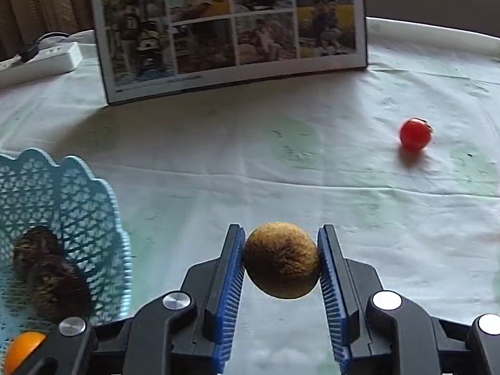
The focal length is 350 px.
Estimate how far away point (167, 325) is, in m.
0.067
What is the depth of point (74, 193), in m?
0.190
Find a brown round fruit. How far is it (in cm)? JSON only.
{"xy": [283, 260], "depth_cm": 10.8}
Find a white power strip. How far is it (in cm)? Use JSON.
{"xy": [29, 68], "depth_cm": 39.6}
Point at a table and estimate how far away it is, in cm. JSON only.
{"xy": [226, 175], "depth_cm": 25.8}
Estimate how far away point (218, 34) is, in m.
0.340
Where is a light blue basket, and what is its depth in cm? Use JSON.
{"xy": [0, 288], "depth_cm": 16.7}
